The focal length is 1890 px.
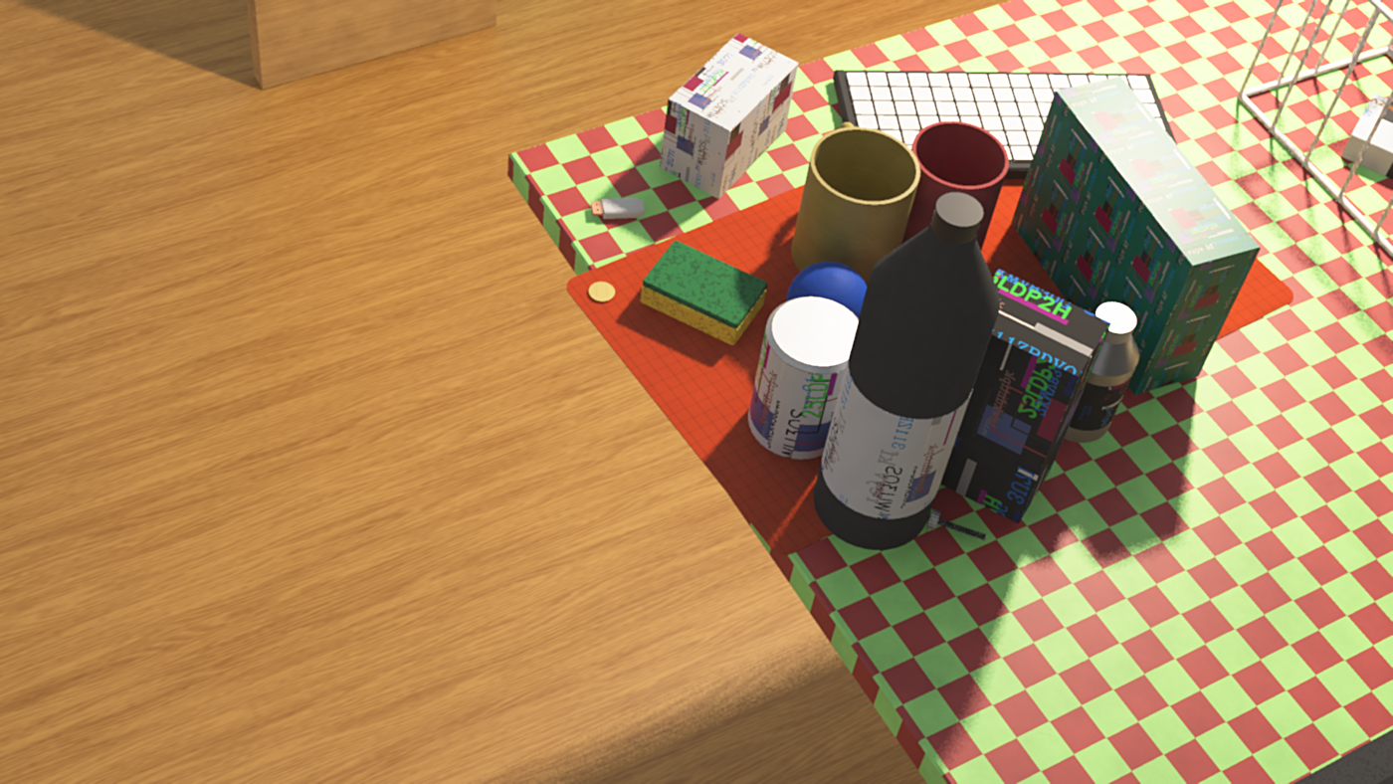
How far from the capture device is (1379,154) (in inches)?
67.44

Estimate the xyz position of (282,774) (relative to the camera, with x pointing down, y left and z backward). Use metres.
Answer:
(0.451, 0.488, -2.227)

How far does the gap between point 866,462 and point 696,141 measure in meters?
0.38

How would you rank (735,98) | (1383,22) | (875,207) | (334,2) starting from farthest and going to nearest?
(334,2) > (1383,22) > (735,98) > (875,207)

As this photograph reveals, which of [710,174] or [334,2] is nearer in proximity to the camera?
[710,174]

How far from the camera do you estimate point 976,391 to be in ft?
4.44

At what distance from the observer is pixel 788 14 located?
10.578ft

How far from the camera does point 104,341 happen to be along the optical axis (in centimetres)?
261.1

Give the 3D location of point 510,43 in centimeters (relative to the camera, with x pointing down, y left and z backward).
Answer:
(-57.2, 30.4, -309.9)

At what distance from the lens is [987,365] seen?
1329mm

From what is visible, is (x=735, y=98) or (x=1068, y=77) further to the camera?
(x=1068, y=77)

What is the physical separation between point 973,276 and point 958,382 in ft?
0.28

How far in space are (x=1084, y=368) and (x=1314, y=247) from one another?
464 mm

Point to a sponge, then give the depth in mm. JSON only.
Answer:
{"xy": [703, 292], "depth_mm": 1504}

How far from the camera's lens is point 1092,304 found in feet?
5.06

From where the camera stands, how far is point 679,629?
2.42 meters

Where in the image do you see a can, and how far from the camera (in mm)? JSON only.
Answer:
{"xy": [800, 376], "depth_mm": 1363}

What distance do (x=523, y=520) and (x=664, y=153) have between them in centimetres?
97.8

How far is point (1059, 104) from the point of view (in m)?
1.51
